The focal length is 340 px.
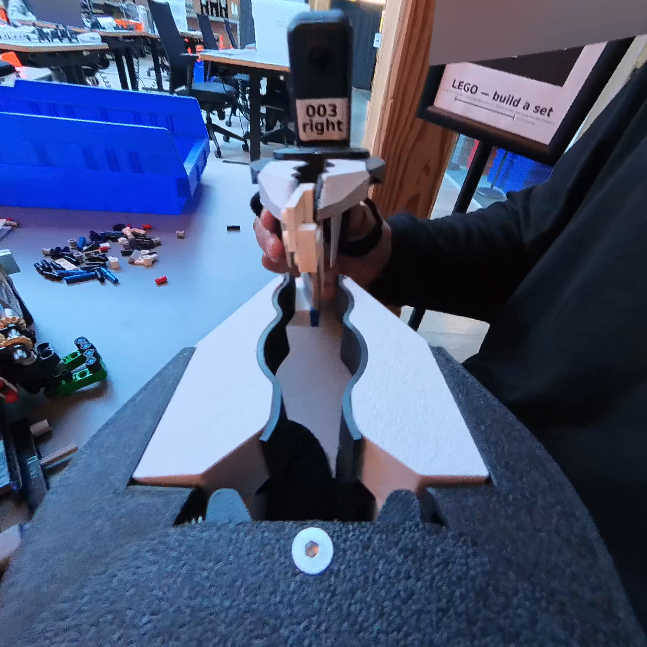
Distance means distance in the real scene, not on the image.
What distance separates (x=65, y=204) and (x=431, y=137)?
0.68 meters

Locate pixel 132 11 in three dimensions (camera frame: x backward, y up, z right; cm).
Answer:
(-368.0, 352.3, -215.1)

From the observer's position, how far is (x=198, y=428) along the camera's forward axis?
7.2cm

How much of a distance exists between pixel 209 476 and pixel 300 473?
0.14 meters

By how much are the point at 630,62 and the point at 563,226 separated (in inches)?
95.10

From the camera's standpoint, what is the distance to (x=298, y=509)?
182mm

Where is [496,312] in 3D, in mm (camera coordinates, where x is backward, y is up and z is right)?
(-408, 14, 207)

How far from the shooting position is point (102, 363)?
0.22 metres

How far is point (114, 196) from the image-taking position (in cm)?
39.8

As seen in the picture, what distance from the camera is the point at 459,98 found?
1.765ft

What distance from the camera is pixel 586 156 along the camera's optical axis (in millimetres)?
312

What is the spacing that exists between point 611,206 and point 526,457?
0.28 meters

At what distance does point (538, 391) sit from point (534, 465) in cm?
24.4

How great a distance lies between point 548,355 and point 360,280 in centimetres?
16.6

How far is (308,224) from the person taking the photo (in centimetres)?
12.9

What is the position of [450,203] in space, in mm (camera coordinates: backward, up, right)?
(-2734, 983, 1034)

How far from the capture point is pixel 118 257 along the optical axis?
0.34 meters

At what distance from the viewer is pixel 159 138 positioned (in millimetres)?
355
